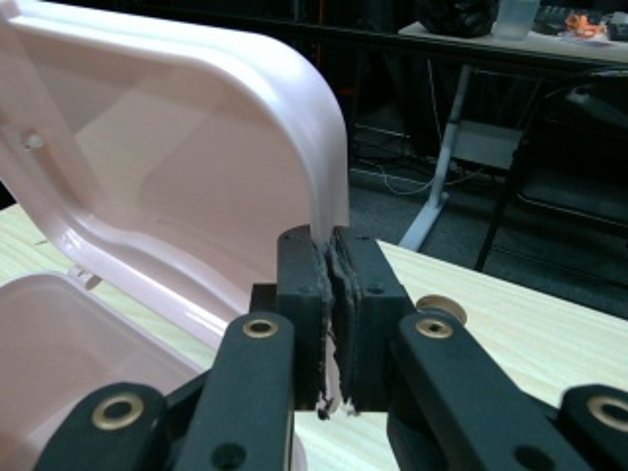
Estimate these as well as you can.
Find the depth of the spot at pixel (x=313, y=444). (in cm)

31.3 cm

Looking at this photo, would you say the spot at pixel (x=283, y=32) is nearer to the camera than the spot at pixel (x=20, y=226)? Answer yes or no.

no

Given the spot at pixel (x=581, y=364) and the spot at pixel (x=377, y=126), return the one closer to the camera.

the spot at pixel (x=581, y=364)

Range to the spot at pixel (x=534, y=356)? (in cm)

39.8 cm

